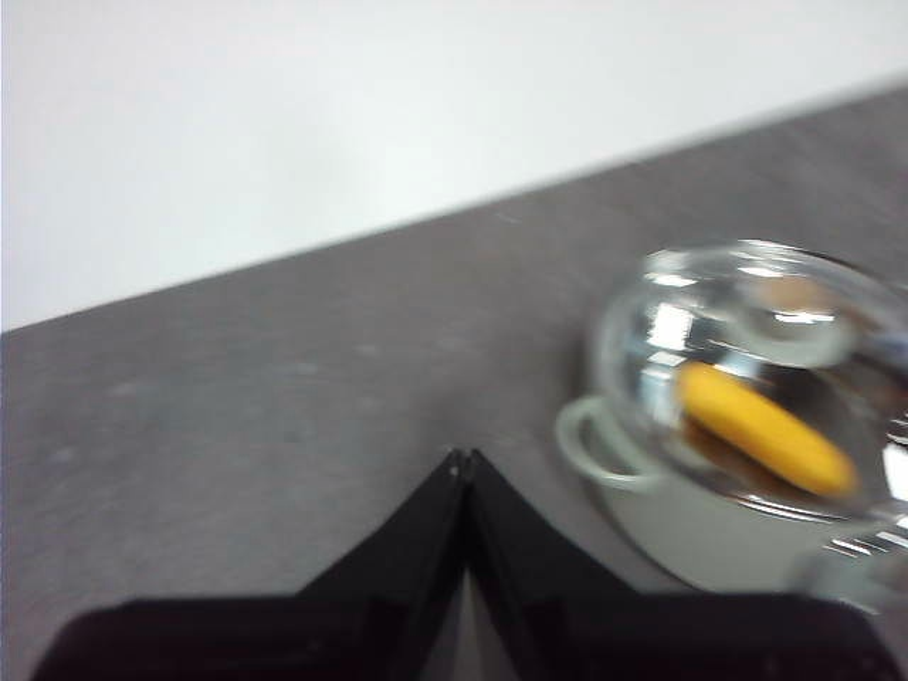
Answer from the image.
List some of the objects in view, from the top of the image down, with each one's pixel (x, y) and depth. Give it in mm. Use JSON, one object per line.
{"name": "glass pot lid", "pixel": [822, 338], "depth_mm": 393}
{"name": "yellow banana", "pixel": [768, 433], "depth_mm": 456}

